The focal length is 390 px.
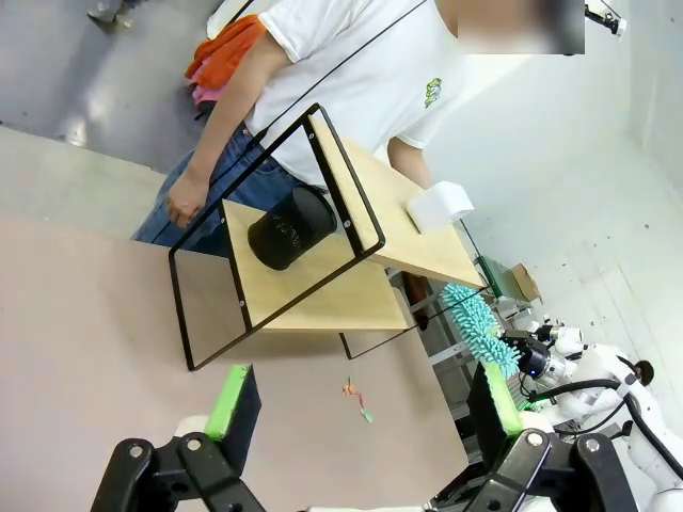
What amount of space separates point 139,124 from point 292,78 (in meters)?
1.774

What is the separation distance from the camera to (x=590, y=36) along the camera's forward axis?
1695mm

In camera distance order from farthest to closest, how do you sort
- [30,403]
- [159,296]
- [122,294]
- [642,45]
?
[642,45] → [159,296] → [122,294] → [30,403]

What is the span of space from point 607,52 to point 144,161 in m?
2.900

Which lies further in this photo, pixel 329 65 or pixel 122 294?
pixel 329 65

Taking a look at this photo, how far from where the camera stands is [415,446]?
0.847 m

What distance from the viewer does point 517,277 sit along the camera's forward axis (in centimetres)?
271.5

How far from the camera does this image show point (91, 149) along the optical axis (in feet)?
5.278

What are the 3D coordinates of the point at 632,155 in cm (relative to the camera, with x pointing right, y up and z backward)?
(262.9, 96.8, -272.1)

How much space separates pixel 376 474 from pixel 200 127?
2.414 metres

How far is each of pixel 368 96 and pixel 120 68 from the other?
7.350ft

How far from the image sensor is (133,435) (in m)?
0.408

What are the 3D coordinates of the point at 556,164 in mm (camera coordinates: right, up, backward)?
(1909, 866, -3020)

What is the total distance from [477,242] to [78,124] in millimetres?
3492

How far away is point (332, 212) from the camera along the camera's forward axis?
0.535m

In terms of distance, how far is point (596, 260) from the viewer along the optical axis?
116.47 inches

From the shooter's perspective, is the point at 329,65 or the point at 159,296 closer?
the point at 159,296

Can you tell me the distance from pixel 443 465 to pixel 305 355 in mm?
504

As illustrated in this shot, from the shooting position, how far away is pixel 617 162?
2.826 metres

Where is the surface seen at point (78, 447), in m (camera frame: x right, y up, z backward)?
(-0.311, -0.218, -0.342)

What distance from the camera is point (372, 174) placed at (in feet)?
1.659

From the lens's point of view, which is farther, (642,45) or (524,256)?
(524,256)

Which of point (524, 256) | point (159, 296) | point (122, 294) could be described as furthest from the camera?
point (524, 256)
